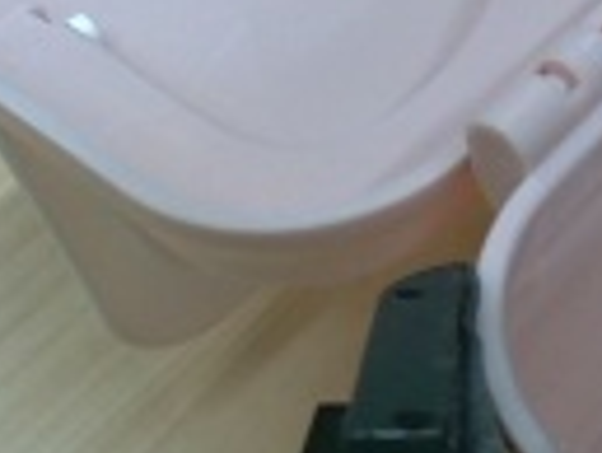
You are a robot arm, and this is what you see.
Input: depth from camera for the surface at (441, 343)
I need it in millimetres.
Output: Close to 87 millimetres.
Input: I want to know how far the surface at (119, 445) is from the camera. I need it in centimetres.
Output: Somewhere near 23.7 centimetres.
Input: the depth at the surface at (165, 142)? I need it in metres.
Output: That's 0.172 metres.
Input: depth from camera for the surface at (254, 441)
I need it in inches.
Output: Somewhere near 9.2 inches.
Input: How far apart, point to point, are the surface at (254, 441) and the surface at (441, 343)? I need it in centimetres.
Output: They're about 15.4 centimetres apart.
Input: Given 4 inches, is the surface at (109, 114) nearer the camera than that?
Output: No
